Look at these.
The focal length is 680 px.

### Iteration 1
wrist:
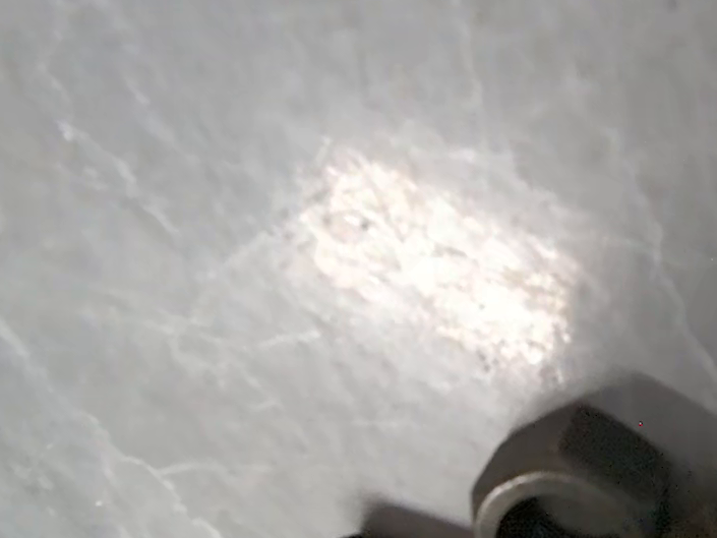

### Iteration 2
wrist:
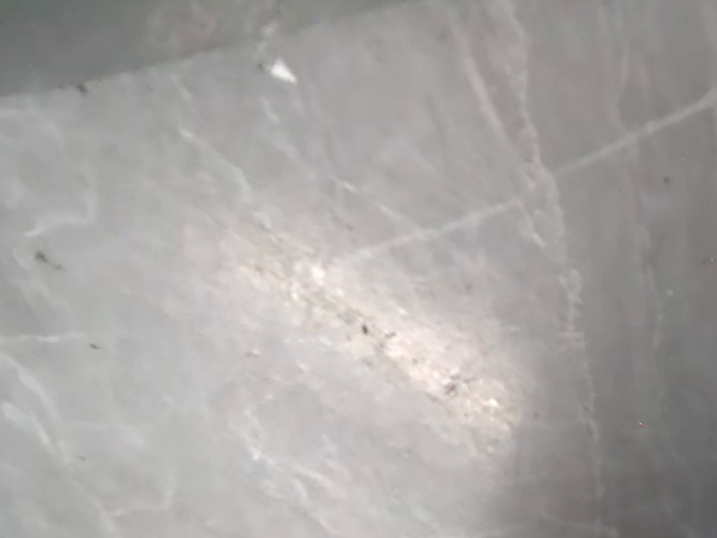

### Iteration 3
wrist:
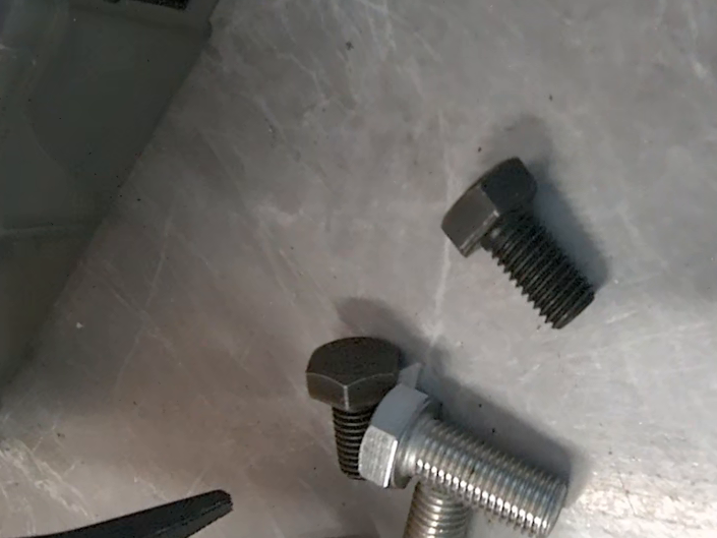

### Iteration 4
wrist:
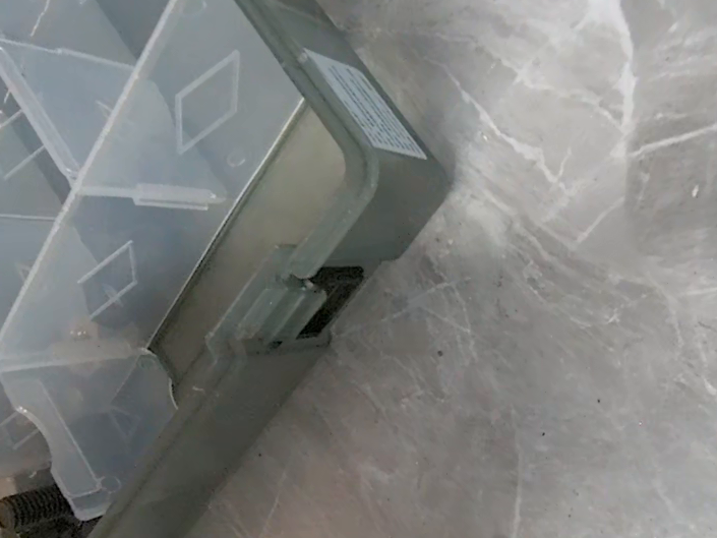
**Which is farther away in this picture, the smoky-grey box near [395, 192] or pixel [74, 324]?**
pixel [74, 324]

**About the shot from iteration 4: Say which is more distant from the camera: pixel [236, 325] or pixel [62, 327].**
pixel [62, 327]

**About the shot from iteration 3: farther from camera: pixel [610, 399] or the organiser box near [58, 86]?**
organiser box near [58, 86]

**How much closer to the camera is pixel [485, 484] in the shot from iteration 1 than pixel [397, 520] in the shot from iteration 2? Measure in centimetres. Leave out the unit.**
3.2

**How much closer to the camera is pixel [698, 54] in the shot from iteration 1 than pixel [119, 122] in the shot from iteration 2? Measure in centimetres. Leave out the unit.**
5.1

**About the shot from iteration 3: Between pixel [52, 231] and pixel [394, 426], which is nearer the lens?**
pixel [394, 426]

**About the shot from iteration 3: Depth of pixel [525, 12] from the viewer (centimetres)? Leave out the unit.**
15.3

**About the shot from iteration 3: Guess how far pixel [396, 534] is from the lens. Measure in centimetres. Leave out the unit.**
20.2

